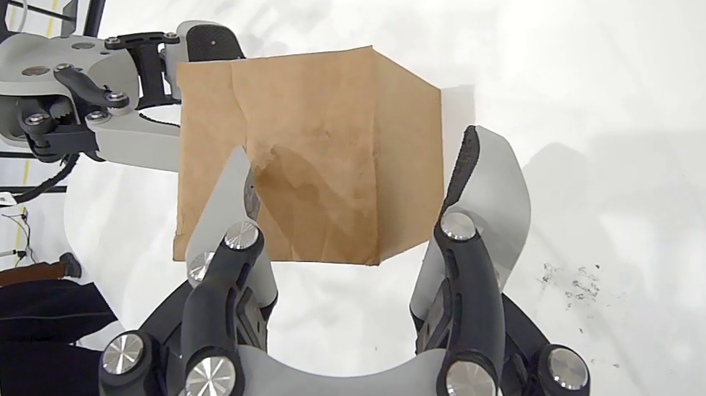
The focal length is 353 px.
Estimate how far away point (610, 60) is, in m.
0.150
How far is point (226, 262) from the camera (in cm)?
7.7
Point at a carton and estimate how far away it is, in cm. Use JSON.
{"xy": [317, 136], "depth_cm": 12.0}
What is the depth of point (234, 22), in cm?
30.4
